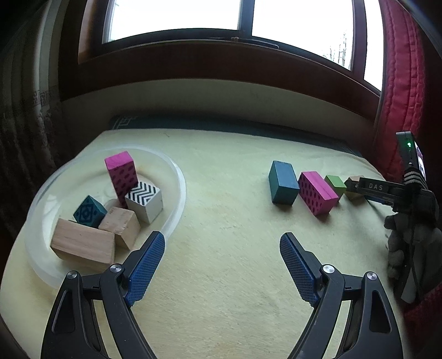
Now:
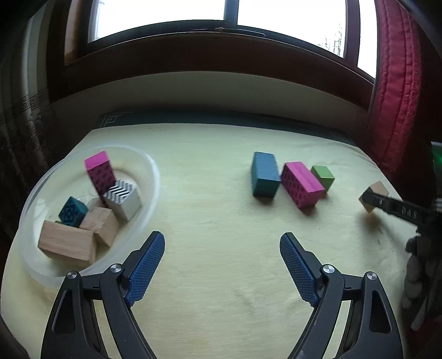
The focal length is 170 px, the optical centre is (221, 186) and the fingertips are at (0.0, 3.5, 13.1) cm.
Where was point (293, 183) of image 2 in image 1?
[310, 191]
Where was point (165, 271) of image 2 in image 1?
[191, 275]
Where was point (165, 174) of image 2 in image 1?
[187, 179]
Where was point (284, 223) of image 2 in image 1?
[302, 229]
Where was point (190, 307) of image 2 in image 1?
[218, 311]
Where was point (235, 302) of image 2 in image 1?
[261, 304]
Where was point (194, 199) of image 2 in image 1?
[217, 205]
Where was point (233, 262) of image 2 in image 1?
[257, 266]
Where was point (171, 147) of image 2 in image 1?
[189, 152]
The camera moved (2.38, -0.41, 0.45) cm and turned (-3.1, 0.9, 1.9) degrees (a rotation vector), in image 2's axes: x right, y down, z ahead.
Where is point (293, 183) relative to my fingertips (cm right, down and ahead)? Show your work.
In image 1: (310, 191)
Lens distortion: too large to triangulate
Depth by eye ≈ 20.5 cm
Right of the camera ≈ 9.2 cm
Down from the camera ≈ -0.5 cm
Offset = (right, down, depth) - fingertips = (9.2, -0.5, 20.5) - (0.0, 3.5, 13.1) = (9.2, -4.0, 7.4) cm
Between the fingers? no
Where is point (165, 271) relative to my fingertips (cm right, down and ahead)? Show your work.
In image 1: (191, 275)
Lens distortion: too large to triangulate
Depth by eye ≈ 13.2 cm
Right of the camera ≈ -5.0 cm
Down from the camera ≈ 7.6 cm
Offset = (right, down, depth) - fingertips = (-5.0, 7.6, 13.2) - (0.0, 3.5, 13.1) = (-5.0, 4.1, 0.1) cm
Between the fingers? no
